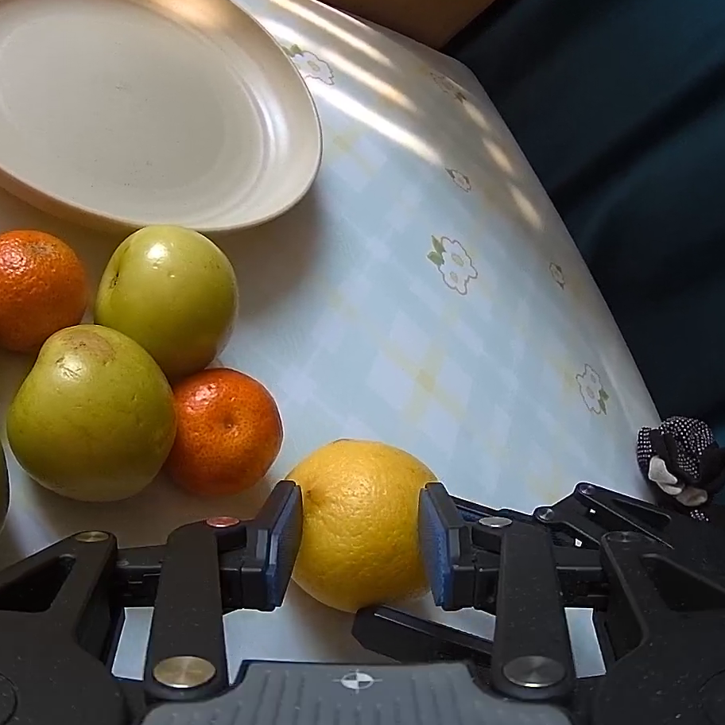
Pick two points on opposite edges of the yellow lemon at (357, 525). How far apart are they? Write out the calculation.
True size ≈ 5.0 cm
Edges: (349, 612), (365, 440)
Size in pixels = sqrt((365 - 349)^2 + (612 - 440)^2) = 173 px
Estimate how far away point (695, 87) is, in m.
0.482
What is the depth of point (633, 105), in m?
0.528
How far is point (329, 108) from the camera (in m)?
0.343
